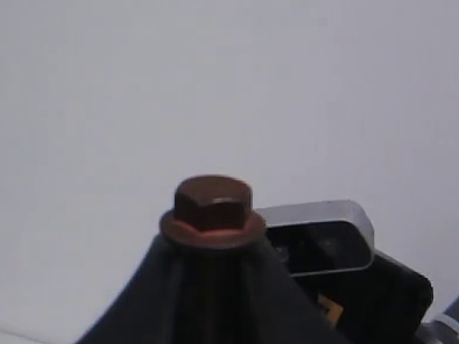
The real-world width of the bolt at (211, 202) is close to 14 mm.
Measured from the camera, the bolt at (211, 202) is 101 mm away.
